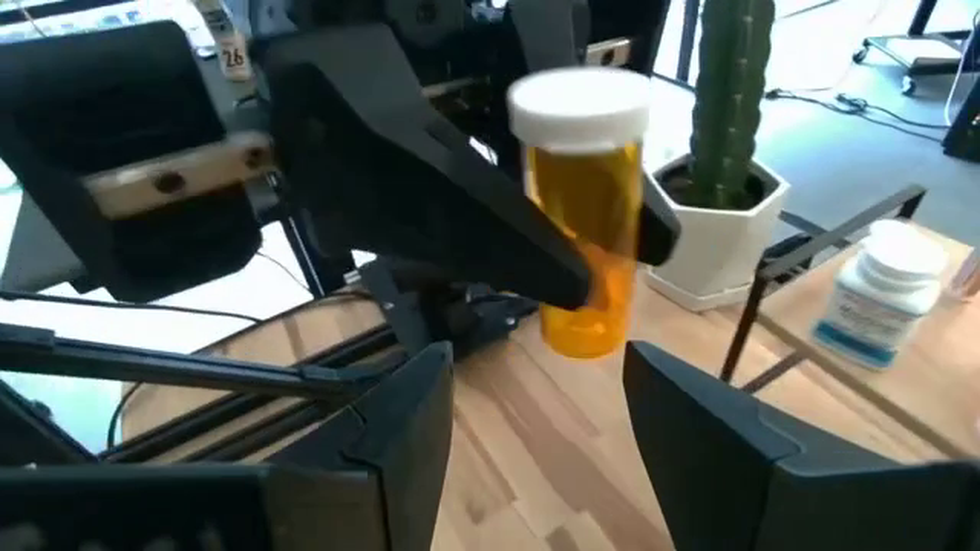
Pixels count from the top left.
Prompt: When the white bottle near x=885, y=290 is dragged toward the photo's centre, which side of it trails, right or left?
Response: Right.

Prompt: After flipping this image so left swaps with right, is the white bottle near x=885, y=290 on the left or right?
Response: Left.

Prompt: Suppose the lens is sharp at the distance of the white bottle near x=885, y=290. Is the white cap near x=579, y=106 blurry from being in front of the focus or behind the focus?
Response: In front of the focus.

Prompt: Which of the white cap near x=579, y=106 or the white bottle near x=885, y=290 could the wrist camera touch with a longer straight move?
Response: The white bottle.

